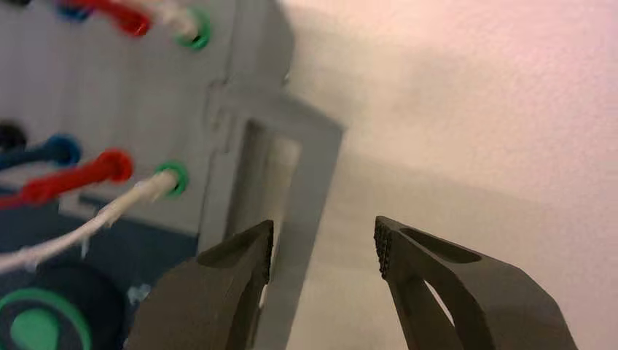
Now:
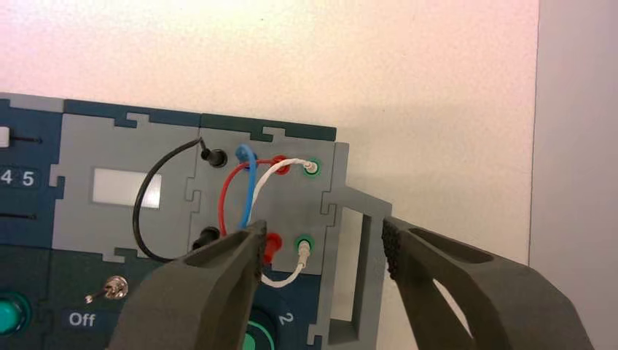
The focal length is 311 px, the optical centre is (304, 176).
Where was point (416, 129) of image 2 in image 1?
out of view
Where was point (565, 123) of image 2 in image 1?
out of view
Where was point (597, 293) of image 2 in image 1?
out of view
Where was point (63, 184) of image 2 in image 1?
out of view
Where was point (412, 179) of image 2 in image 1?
out of view
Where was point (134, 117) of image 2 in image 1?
out of view
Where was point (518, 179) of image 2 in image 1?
out of view
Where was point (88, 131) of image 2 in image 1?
out of view
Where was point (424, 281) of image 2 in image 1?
on the gripper
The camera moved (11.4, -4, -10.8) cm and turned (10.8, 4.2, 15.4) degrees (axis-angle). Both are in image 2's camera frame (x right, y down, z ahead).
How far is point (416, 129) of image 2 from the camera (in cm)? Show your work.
Match in image 1: out of view, so can't triangulate
Depth ~ 31.5 cm
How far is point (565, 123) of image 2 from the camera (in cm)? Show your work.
Match in image 1: out of view, so can't triangulate
Depth ~ 30.6 cm
